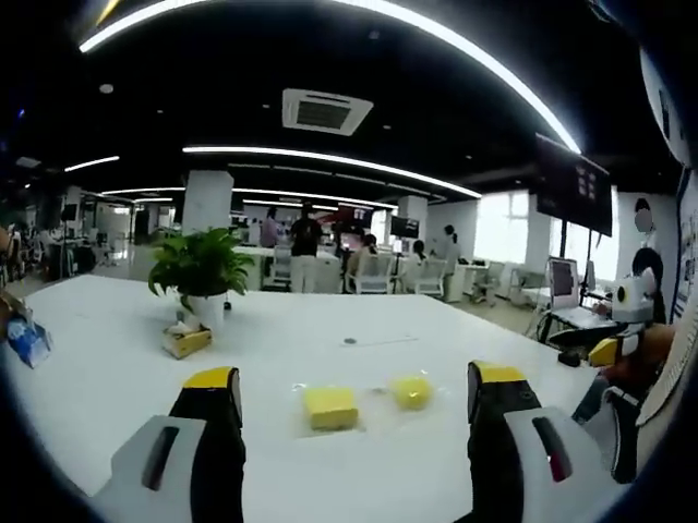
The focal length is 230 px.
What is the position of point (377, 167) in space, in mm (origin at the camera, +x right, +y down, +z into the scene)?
(510, -1947, 4483)

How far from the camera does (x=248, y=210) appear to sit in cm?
534.5

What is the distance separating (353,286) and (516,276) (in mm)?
3776

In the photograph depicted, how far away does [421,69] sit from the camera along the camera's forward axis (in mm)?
1491

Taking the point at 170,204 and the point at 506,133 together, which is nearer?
the point at 506,133

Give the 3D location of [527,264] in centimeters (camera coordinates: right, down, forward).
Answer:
(391.2, 6.6, 410.8)

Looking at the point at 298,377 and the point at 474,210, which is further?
the point at 474,210

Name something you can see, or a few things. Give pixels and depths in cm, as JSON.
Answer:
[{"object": "square block", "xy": [331, 406], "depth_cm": 33.9}, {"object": "rounder block", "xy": [412, 391], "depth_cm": 39.7}]

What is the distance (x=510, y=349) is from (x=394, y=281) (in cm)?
326.8

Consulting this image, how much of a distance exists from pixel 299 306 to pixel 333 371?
1.738ft

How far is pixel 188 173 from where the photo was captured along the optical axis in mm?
4263

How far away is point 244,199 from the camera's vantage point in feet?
17.276

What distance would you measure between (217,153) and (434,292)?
5253 millimetres

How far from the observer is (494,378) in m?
0.072

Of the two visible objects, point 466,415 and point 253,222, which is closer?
point 466,415

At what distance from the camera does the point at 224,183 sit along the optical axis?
493.0 centimetres

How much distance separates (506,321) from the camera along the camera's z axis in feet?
10.341

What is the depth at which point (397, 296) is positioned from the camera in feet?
4.527
